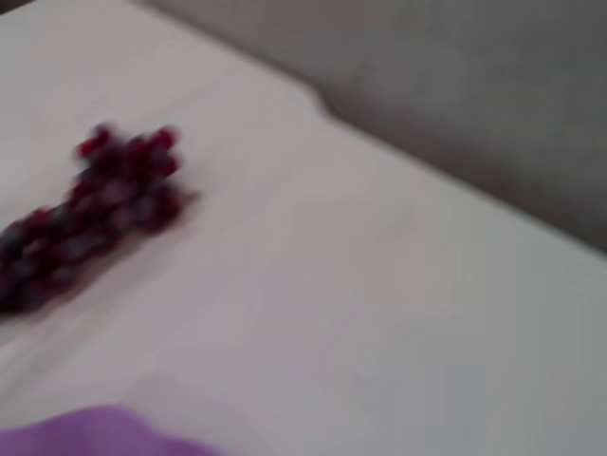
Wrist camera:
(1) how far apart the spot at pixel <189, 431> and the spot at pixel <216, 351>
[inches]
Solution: That's roughly 2.3in.
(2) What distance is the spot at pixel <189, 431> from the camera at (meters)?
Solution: Roughly 0.357m from the viewpoint.
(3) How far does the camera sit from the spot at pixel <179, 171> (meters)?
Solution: Somewhere near 0.519m.
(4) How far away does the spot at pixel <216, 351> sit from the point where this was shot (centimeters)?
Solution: Roughly 39.6cm.
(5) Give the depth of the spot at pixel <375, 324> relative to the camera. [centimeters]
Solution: 41.0cm, roughly.
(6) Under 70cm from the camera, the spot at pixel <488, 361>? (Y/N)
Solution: Y.
